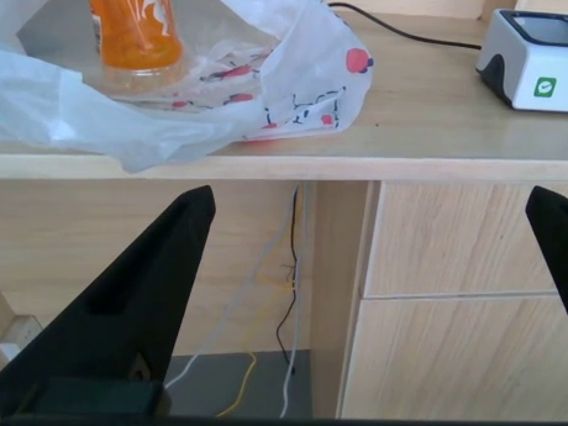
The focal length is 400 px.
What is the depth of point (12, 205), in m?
0.781
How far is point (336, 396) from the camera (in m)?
0.486
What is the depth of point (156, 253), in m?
0.095
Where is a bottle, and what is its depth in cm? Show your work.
Pixel: (140, 46)
Opposite edges: (98, 41), (175, 28)
Span in pixels = sqrt((175 - 98)**2 + (41 - 28)**2) = 78 px
Physical span ~ 6.4 cm
Depth = focal length * physical span / span in pixels = 400 * 6.4 / 78 = 32.8 cm
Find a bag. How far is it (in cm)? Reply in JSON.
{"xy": [277, 83], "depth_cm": 27.4}
